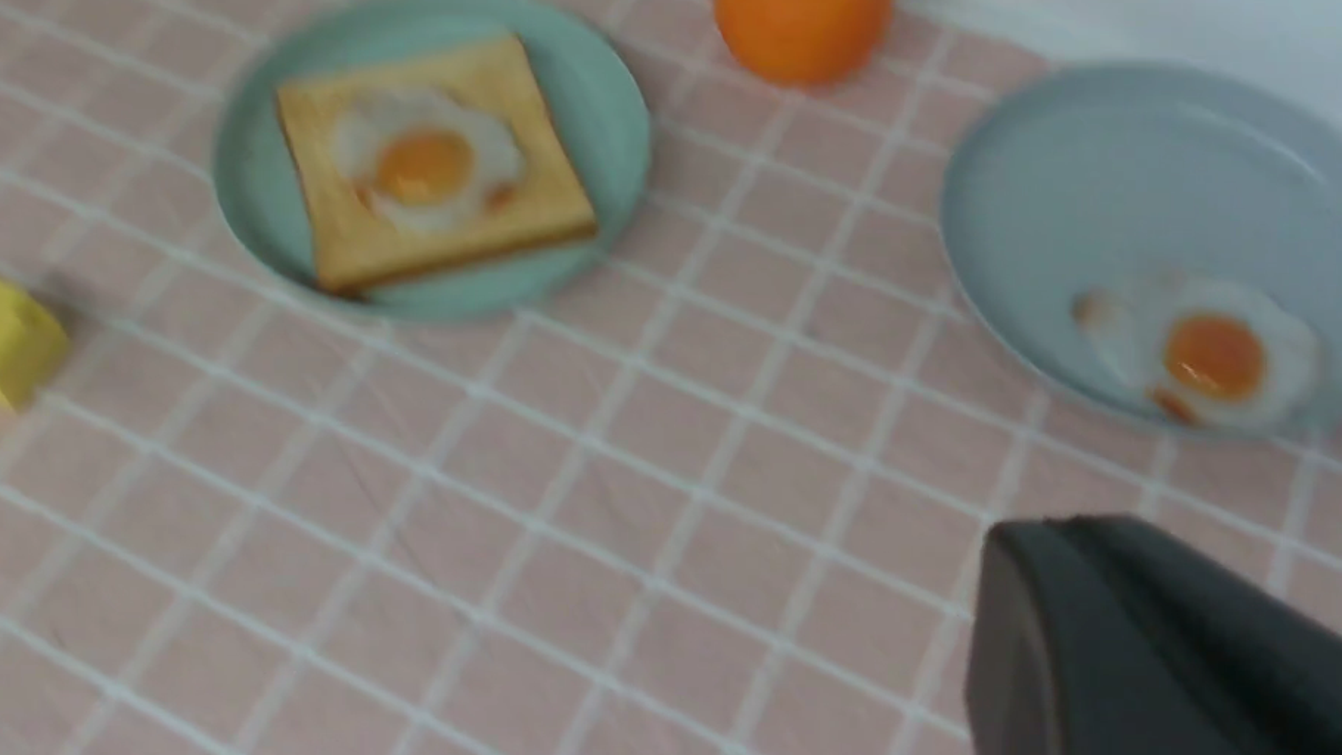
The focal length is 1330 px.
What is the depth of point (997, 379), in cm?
52.4
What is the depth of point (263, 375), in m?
0.54
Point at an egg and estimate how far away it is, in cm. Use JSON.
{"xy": [428, 158], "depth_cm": 56.2}
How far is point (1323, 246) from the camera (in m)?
0.55
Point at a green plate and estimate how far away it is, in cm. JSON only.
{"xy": [401, 25], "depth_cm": 63.5}
